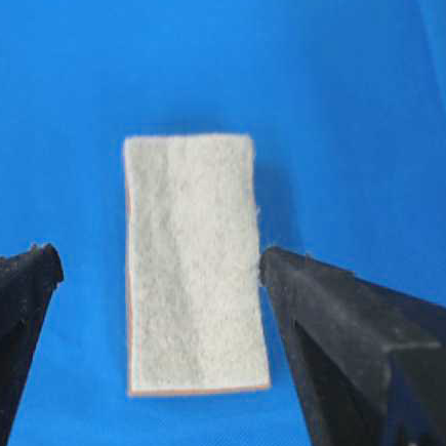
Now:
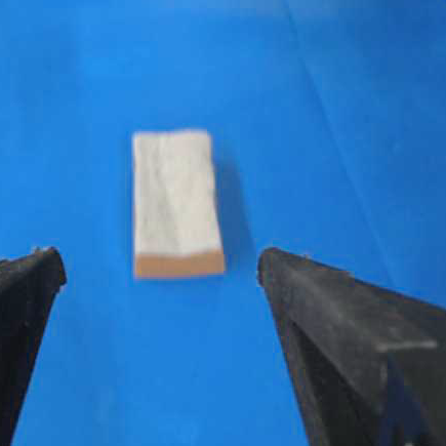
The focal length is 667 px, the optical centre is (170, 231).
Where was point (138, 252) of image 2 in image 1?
[139, 390]
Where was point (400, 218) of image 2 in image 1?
out of view
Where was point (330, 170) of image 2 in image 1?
[434, 202]
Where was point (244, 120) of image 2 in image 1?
[302, 99]
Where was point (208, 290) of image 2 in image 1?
[243, 425]
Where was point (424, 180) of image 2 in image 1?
out of view
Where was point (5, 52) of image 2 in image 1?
out of view
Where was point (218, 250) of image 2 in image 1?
[263, 383]
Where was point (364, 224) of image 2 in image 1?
out of view
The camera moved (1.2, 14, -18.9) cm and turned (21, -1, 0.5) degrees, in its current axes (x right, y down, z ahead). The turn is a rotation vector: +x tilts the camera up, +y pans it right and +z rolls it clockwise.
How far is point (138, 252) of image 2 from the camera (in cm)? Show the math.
Match in image 1: (139, 390)
Lens distortion: small
With the camera's turn undone = (139, 390) rotated by (-21, 1, -0.5) degrees = (149, 688)
Shift in y = 688 - 252 = 436 px
Pixels from centre = 688 - 231 = 457 px
Depth = (focal length · move down - pixels from centre · move ahead) / shift = (667 · 14 - 457 · (-18.9)) / 436 = (9338 - (-8637.3)) / 436 = 17975.3 / 436 = 41.2 cm
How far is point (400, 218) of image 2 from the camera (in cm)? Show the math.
Match in image 1: out of view, so can't triangulate
Depth ≈ 45.4 cm
